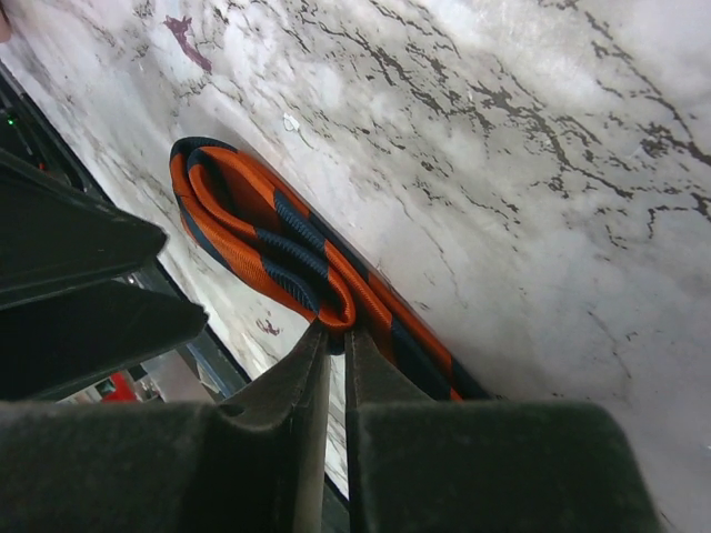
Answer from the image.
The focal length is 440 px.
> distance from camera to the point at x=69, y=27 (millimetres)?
approximately 224 mm
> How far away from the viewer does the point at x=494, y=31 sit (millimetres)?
approximately 74 mm
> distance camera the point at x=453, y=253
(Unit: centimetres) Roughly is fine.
approximately 11 cm
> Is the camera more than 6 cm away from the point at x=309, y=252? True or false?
true
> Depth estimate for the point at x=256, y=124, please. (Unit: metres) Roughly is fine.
approximately 0.14 m
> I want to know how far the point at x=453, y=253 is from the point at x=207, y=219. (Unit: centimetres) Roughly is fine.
approximately 9 cm
